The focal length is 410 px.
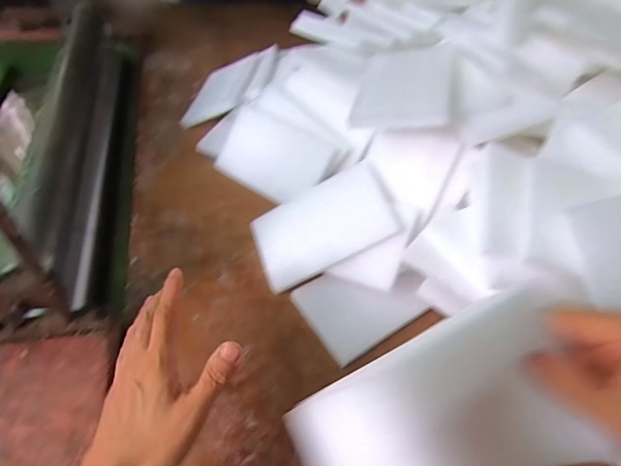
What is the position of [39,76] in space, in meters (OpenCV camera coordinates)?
(-0.582, -0.336, 0.884)

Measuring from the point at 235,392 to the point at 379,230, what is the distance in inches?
9.95

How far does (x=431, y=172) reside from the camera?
0.508m

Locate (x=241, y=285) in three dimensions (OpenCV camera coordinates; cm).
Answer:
(-8.9, 6.8, 53.3)

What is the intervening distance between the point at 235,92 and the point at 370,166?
0.323 m

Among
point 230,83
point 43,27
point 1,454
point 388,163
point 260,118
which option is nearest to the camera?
point 1,454

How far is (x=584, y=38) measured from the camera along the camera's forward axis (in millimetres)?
439

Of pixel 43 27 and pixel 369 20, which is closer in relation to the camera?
pixel 369 20

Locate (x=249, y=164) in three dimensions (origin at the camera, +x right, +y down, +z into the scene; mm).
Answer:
(-95, -107, 641)

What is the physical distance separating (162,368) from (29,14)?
90.3 centimetres

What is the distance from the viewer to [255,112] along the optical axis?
663mm

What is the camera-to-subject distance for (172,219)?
605mm

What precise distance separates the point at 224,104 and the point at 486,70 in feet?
1.387

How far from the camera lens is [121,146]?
71.2cm

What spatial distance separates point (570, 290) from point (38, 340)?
1.715ft

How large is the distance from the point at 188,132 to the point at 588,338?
0.647 m

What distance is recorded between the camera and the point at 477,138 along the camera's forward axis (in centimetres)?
48.6

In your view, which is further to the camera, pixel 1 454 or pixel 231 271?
pixel 231 271

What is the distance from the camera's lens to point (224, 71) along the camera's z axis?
2.549ft

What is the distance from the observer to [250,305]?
515mm

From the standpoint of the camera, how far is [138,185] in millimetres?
644

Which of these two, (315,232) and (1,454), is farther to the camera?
(315,232)

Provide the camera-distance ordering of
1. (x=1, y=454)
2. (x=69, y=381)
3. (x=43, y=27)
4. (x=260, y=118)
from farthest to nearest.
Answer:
(x=43, y=27)
(x=260, y=118)
(x=69, y=381)
(x=1, y=454)
